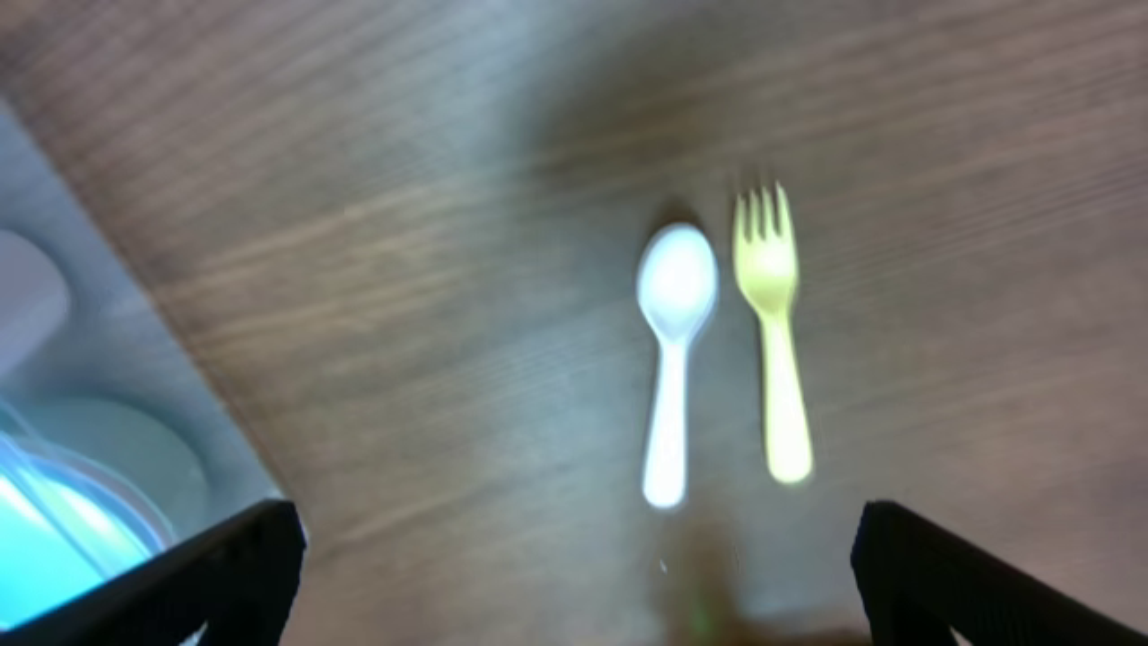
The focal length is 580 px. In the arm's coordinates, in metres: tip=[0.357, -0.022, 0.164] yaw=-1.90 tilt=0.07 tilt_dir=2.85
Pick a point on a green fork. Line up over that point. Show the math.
Green fork: pixel (763, 226)
Where the gripper would land: (570, 209)
Error right in the picture ~ 0.080 m
Error up in the picture ~ -0.004 m
Picture right, in the arm's axes = (cos(yaw), sin(yaw)) = (cos(-1.90), sin(-1.90)) = (-0.323, -0.946)
Picture up, in the arm's axes = (-sin(yaw), cos(yaw)) = (0.946, -0.323)
Move = error right * picture right + error up * picture up = 0.080 * (-0.323, -0.946) + (-0.004) * (0.946, -0.323) = (-0.030, -0.074) m
Target = tip + move = (0.357, -0.022) + (-0.030, -0.074) = (0.327, -0.096) m
Distance to move = sqrt((-0.030)**2 + (-0.074)**2) = 0.080 m
Lined up before moving (within 0.02 m)? 0.080 >= 0.02, so no
